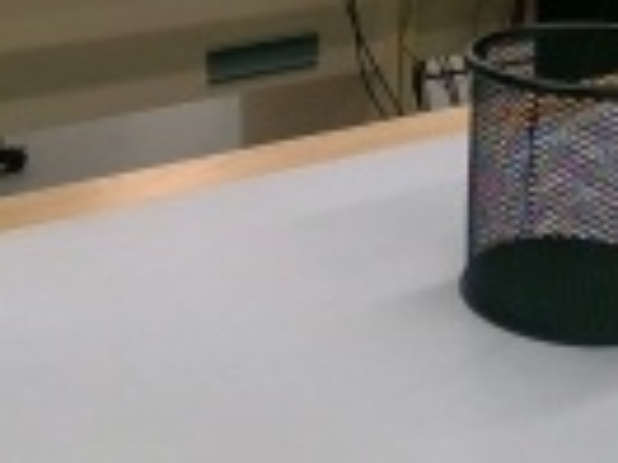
What's the z-distance of the spot at pixel <11, 203> from the camera in feet? Just the number. 2
the depth at the spot at pixel <264, 63> in feet? Just the number. 6
From where the camera is, is the spot at pixel <194, 362> the more distant one compared to the spot at pixel <39, 2>? True or false? false
Estimate the camera's range to the spot at pixel <67, 166>. Answer in feet. Just the number. 7
Which of these two is further from the camera: the spot at pixel <161, 329>, the spot at pixel <25, 16>? spot at pixel <25, 16>
